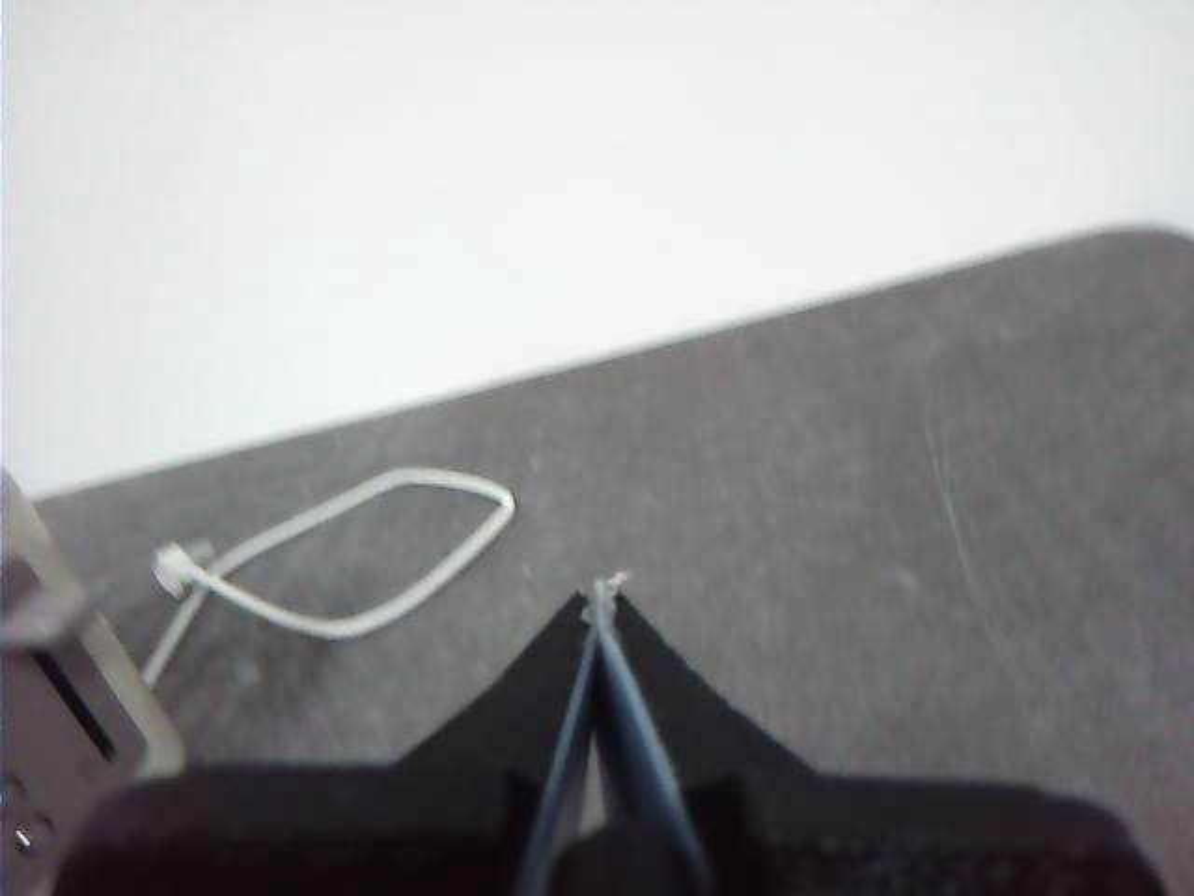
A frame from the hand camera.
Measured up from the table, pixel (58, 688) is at 10.0 cm.
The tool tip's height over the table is 19.0 cm.
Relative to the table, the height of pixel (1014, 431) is 0.0 cm.
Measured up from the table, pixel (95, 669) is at 9.4 cm.
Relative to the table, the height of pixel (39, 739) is 9.0 cm.
